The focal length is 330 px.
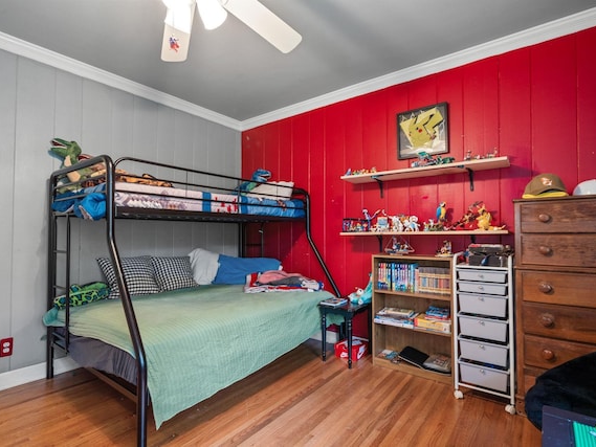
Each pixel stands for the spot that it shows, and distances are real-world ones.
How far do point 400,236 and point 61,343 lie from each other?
2.57m

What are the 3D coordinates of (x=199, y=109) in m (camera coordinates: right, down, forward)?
(-1.01, -1.17, 3.36)

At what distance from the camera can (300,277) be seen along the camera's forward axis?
2942 millimetres

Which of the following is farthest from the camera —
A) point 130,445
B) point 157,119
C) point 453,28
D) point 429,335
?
point 157,119

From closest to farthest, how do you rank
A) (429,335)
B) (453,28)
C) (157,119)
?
(453,28)
(429,335)
(157,119)

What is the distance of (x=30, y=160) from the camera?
229 cm

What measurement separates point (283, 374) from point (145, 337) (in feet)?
3.91

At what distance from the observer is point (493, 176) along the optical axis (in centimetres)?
232

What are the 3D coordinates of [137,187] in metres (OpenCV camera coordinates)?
(-0.98, -0.22, 2.00)

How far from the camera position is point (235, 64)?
8.35 ft

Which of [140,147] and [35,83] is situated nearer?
[35,83]

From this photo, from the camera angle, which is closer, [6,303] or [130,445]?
[130,445]

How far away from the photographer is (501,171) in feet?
7.52

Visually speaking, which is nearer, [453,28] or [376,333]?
[453,28]

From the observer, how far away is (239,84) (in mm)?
2874

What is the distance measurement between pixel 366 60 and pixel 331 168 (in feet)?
3.19

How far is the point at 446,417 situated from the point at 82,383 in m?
2.33

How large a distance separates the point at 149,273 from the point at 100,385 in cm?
84

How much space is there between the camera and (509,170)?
2262 millimetres

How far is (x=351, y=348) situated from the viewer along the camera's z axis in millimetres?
2526

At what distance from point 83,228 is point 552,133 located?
11.1 ft

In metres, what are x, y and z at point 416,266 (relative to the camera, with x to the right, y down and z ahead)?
(0.88, 0.32, 2.47)

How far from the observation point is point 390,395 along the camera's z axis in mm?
2075
